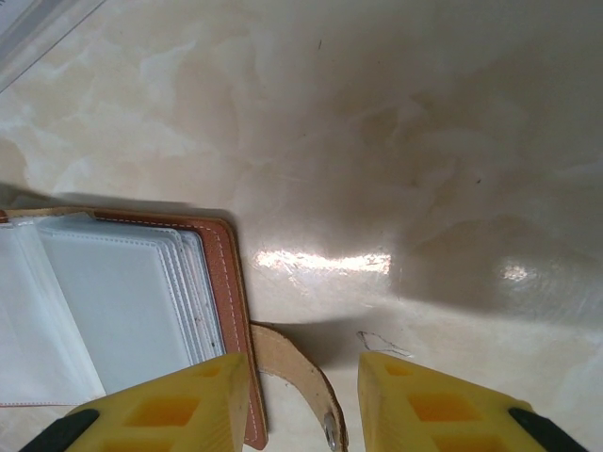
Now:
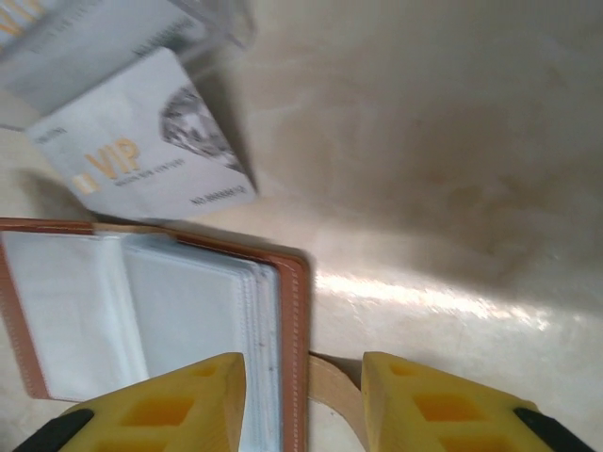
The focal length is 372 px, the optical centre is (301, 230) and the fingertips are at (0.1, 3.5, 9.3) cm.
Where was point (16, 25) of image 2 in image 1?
out of view
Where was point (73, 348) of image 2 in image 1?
[10, 351]
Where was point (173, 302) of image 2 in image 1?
[100, 285]
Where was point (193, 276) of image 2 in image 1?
[113, 253]
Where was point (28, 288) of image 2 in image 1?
out of view
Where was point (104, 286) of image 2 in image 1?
[28, 279]
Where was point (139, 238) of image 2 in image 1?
[56, 220]
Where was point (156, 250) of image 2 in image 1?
[74, 230]
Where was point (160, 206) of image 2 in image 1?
[64, 179]
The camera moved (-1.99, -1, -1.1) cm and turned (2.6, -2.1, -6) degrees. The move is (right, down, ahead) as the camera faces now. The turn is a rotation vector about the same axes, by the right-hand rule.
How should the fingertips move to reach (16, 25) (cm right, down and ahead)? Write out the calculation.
In image 1: out of view, so can't triangulate
Depth by eye ≈ 11.1 cm
Right of the camera = (x − centre x) × depth ÷ focal length = (16 − 301) × 11.1 ÷ 372 = -8.5 cm
Down from the camera = (y − centre y) × depth ÷ focal length = (25 − 230) × 11.1 ÷ 372 = -6.1 cm
Offset = (right, down, depth) − fingertips = (-8.5, -6.1, 11.1) − (0.1, 3.5, 9.3) = (-8.6, -9.6, 1.8) cm
Would closing now pinch that exact spot? no
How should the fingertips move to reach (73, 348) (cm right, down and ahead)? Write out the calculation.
In image 1: (10, 351)
Lens distortion: small
Corrected for the turn = (10, 351) rotated by (-2.6, 2.1, 6) degrees = (16, 336)
Disparity in x = 16 − 73 = -57 px
Pixels from centre = 16 − 301 = -285 px
Depth = (focal length × move right − pixels from centre × move ahead) ÷ disparity = (372 × (-1.99) − (-285) × (-1.1)) ÷ (-57) = (-740.28 − 313.5) ÷ (-57) = -1053.78 ÷ (-57) = 18.5 cm
Right of the camera ≈ -11.6 cm
Down from the camera ≈ 6.0 cm
Offset = (right, down, depth) − fingertips = (-11.6, 6.0, 18.5) − (0.1, 3.5, 9.3) = (-11.7, 2.5, 9.2) cm
Would closing now pinch that exact spot? no
